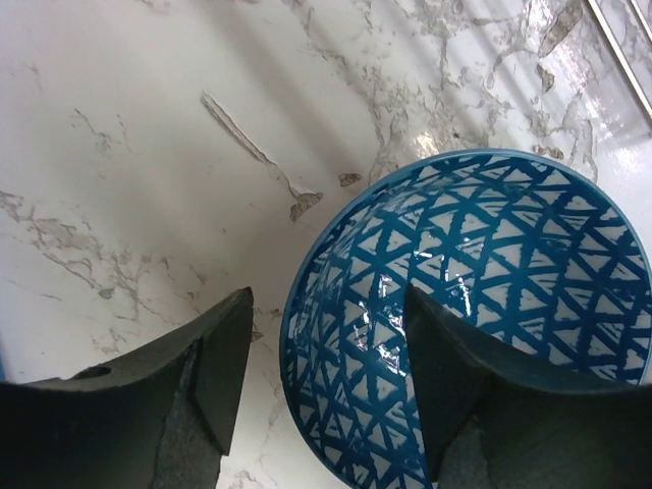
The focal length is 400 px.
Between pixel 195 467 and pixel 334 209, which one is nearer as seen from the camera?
pixel 195 467

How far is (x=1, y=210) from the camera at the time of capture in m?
0.153

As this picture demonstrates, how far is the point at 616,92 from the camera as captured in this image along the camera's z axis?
0.168 meters

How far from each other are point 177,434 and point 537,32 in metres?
0.187

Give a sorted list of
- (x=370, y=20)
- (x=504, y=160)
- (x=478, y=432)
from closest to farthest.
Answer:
(x=478, y=432), (x=504, y=160), (x=370, y=20)

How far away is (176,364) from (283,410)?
0.371 feet

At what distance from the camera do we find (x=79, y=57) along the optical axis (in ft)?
0.480

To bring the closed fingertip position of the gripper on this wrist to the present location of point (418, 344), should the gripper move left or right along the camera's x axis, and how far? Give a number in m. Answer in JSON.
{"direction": "right", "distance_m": 0.027}

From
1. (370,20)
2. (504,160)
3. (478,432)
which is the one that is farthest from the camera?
(370,20)

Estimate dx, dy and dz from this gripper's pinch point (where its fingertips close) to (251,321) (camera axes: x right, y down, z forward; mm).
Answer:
(-27, 8, -9)

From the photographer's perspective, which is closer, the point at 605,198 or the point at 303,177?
the point at 605,198

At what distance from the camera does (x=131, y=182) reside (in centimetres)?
15.6

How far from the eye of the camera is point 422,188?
0.129m

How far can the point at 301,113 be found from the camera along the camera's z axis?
0.157m

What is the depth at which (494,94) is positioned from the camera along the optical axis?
163 millimetres

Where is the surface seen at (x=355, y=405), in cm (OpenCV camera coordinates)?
(0.9, 6.0, 14.9)

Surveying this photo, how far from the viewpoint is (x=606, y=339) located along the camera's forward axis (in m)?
0.135

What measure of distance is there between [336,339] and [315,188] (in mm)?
61

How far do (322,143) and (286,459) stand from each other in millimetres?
144

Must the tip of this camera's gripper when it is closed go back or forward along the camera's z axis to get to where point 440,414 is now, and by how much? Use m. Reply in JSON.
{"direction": "back", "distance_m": 0.054}

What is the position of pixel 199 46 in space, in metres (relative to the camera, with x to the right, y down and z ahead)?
(-0.050, -0.075, 0.150)

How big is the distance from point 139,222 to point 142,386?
11.2 cm

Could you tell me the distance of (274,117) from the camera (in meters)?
0.157

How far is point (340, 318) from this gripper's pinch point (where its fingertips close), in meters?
0.012

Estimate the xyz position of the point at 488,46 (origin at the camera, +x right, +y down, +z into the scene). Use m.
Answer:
(0.063, -0.081, 0.159)

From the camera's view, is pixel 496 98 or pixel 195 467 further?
pixel 496 98
